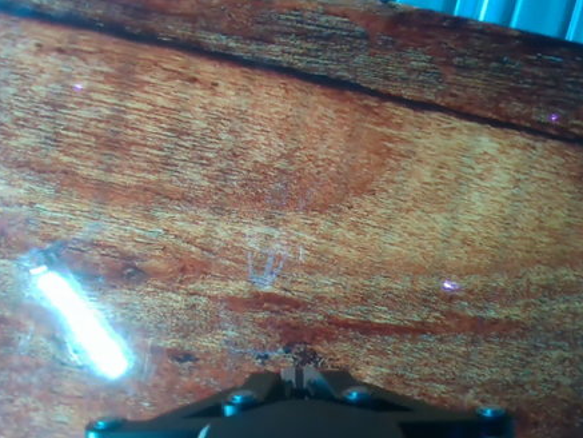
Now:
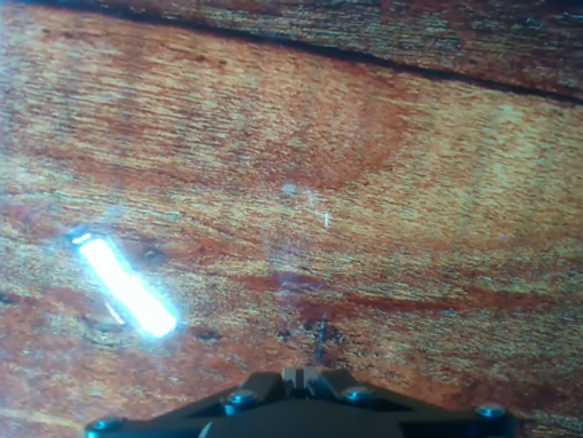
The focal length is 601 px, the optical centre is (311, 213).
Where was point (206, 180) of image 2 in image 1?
[191, 199]
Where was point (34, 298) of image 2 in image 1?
[2, 316]
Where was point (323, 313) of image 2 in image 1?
[303, 335]
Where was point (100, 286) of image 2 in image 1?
[75, 304]
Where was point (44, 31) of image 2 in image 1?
[37, 45]
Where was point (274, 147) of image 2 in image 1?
[261, 168]
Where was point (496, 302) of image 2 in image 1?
[473, 327]
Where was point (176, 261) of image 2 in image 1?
[156, 279]
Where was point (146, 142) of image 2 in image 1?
[132, 158]
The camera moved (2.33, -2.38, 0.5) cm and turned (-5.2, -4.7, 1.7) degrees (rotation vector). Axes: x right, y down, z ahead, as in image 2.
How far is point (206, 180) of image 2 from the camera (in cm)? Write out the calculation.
Match in image 1: (191, 199)
Lens distortion: small
Corrected for the turn = (191, 199) rotated by (5.2, 4.7, -1.7) degrees = (240, 147)
Shift in x = 240 - 206 = 34 px
Pixels from centre = 240 - 311 = -71 px
Depth = (focal length * move right - pixels from centre * move ahead) / shift = (601 * 2.33 - (-71) * 0.5) / 34 = (1400.33 - (-35.5)) / 34 = 1435.83 / 34 = 42.2 cm
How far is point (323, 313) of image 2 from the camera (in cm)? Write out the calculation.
Match in image 1: (303, 335)
Lens distortion: small
Corrected for the turn = (303, 335) rotated by (5.2, 4.7, -1.7) degrees = (355, 279)
Shift in y = 279 - 313 = -34 px
Pixels from centre = 279 - 213 = 66 px
Depth = (focal length * move down - pixels from centre * move ahead) / shift = (601 * (-2.38) - 66 * 0.5) / (-34) = (-1430.38 - 33) / (-34) = -1463.38 / (-34) = 43.0 cm
